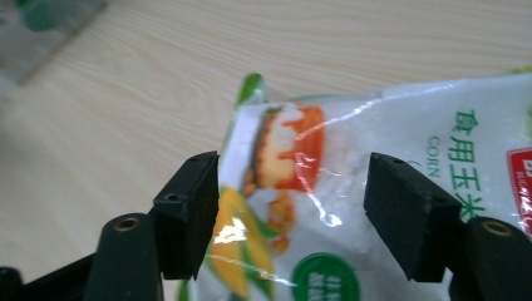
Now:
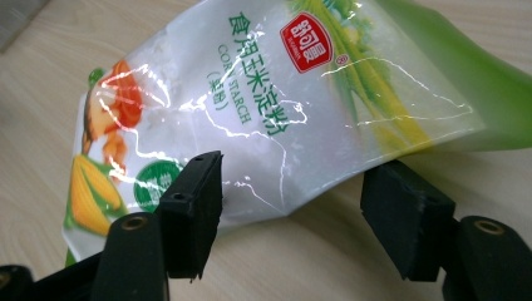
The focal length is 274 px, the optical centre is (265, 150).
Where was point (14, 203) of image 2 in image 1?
[28, 251]
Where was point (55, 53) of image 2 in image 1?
[78, 91]
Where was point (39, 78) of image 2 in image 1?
[60, 115]
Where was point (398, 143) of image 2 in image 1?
hidden
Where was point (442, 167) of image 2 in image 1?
hidden
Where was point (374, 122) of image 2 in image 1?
hidden
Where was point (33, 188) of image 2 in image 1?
[50, 236]
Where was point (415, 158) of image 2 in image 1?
hidden
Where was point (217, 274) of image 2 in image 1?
out of view
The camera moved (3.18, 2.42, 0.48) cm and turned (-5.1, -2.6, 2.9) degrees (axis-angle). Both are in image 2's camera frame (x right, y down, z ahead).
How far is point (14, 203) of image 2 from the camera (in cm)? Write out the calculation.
Match in image 1: (28, 251)
Lens distortion: small
Corrected for the turn = (28, 251) rotated by (5.1, 2.6, -2.9) degrees = (60, 232)
Parallax in x = 60 - 14 = 46 px
Pixels from centre = 60 - 265 = -205 px
Depth = (focal length * move right - pixels from centre * move ahead) / parallax = (274 * 3.18 - (-205) * 0.48) / 46 = (871.32 - (-98.4)) / 46 = 969.72 / 46 = 21.1 cm
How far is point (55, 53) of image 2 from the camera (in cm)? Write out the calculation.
Match in image 1: (78, 91)
Lens distortion: small
Corrected for the turn = (78, 91) rotated by (5.1, 2.6, -2.9) degrees = (89, 76)
Parallax in x = 89 - 55 = 34 px
Pixels from centre = 89 - 265 = -176 px
Depth = (focal length * move right - pixels from centre * move ahead) / parallax = (274 * 3.18 - (-176) * 0.48) / 34 = (871.32 - (-84.48)) / 34 = 955.8 / 34 = 28.1 cm
